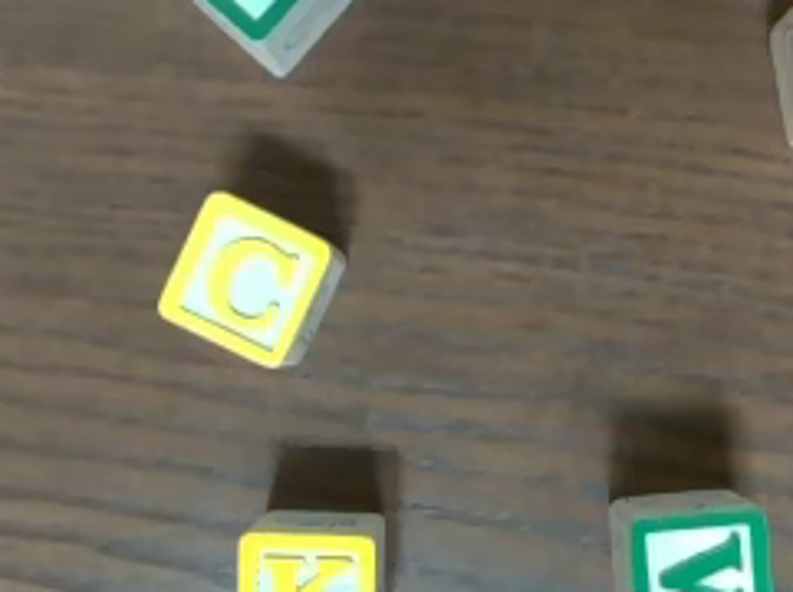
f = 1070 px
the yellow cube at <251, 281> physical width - 3.3 cm
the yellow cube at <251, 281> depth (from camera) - 22.9 cm
